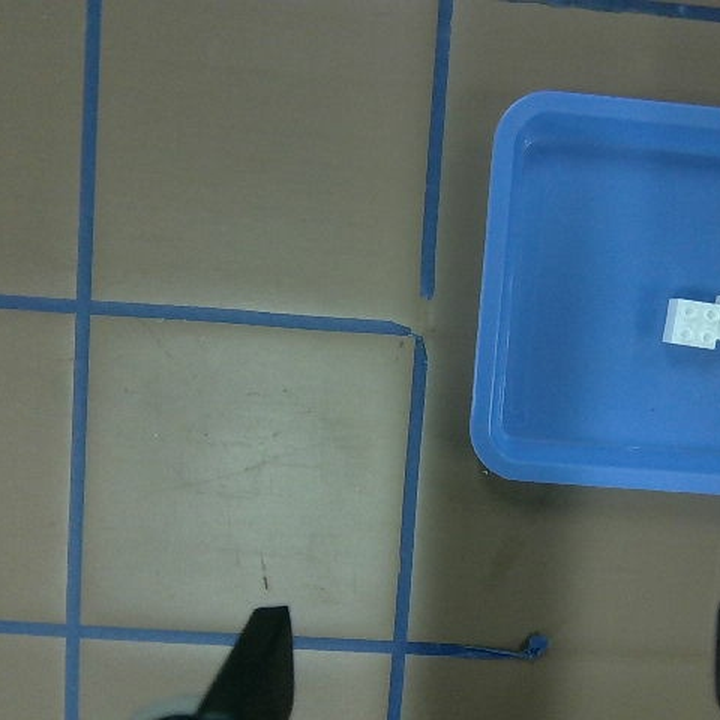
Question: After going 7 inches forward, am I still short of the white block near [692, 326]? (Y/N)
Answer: Y.

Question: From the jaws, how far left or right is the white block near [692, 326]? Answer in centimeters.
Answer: Right by 15.4 centimeters.

